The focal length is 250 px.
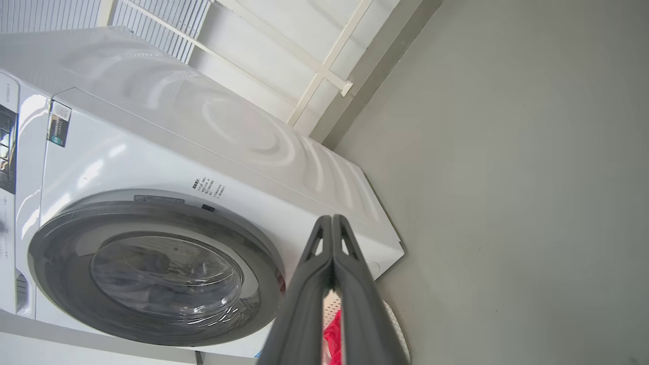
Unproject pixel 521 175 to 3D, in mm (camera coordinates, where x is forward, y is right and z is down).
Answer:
(459, 375, -11)

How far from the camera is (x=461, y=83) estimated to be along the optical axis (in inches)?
27.55

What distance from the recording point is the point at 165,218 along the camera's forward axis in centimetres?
40.3

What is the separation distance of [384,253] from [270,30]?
105.5cm

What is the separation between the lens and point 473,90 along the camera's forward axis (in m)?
0.650

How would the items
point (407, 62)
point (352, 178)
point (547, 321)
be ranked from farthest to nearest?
point (407, 62)
point (352, 178)
point (547, 321)

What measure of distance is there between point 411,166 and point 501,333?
0.464m

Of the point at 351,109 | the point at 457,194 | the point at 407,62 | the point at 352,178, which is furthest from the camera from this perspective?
the point at 351,109

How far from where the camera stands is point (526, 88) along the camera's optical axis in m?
0.519

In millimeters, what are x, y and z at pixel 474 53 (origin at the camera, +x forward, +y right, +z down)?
(698, 437, -367)

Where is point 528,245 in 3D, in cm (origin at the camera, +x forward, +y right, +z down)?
(40.7, 34.5, 10.7)

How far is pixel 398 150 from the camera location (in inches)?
32.86

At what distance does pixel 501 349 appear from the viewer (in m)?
0.382

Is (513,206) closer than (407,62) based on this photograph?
Yes

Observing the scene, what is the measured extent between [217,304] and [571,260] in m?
0.731

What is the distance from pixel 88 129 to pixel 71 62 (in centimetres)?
16.0

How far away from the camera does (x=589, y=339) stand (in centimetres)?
29.9

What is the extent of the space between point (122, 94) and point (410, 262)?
0.691m

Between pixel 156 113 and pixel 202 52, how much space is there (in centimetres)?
90.7

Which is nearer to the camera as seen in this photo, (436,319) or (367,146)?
(436,319)

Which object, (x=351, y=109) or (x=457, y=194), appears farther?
(x=351, y=109)

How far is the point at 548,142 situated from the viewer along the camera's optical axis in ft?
1.443

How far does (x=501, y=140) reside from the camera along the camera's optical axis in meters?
0.523
